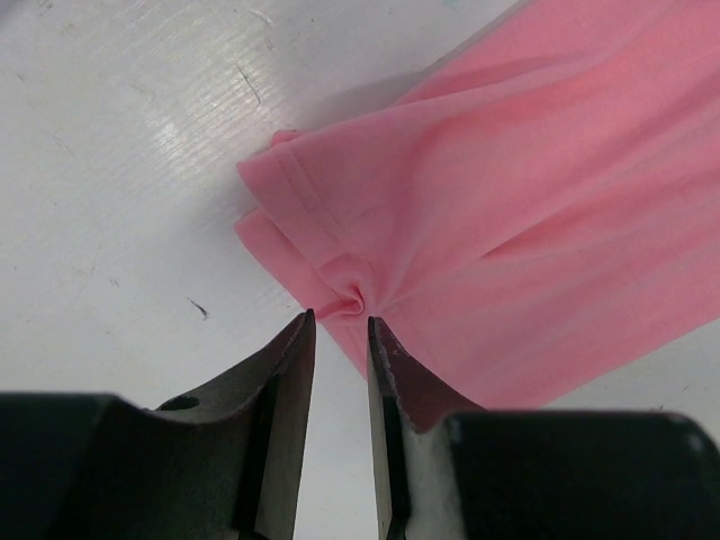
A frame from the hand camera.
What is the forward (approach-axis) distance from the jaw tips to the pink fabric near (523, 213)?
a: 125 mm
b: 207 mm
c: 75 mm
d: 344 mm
c
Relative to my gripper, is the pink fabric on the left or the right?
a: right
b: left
a
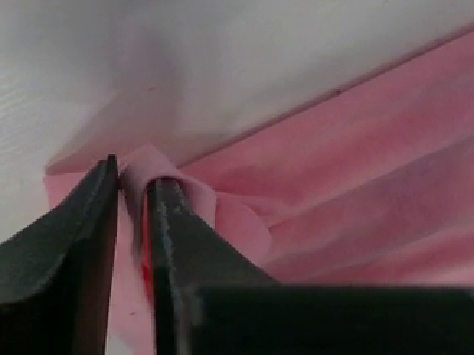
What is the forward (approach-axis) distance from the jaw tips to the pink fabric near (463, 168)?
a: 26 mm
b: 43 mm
b
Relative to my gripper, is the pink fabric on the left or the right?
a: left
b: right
b
